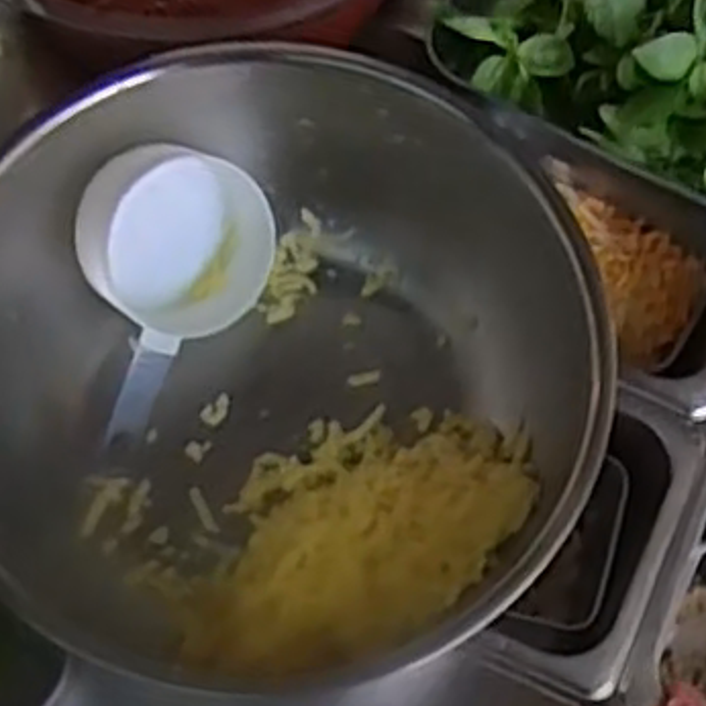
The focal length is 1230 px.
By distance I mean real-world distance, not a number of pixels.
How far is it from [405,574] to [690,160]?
0.934 feet

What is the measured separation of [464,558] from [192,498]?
0.485 ft

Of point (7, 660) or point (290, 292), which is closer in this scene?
point (7, 660)

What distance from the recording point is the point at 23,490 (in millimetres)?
600

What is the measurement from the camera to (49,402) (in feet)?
2.058

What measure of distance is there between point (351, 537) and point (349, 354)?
119 millimetres

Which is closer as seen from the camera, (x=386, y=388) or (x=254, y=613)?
(x=254, y=613)

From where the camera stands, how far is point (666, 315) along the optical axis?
0.753m

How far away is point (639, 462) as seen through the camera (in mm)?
666

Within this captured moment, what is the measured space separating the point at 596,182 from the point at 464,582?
0.308m

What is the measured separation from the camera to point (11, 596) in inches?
20.41

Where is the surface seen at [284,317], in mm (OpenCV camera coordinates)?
(-37, -19, 669)

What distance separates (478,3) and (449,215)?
0.550 ft

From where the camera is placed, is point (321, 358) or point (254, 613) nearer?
point (254, 613)

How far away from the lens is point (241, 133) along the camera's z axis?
663mm

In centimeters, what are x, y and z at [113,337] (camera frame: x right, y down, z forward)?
(-12.8, -0.8, 66.4)

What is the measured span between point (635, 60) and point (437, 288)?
0.168m

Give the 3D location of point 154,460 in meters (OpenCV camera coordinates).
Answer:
(-0.103, 0.056, 0.638)

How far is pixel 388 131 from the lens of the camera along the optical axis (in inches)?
25.21

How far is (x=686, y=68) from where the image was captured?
0.689m

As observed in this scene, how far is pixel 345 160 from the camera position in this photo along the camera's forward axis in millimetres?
659
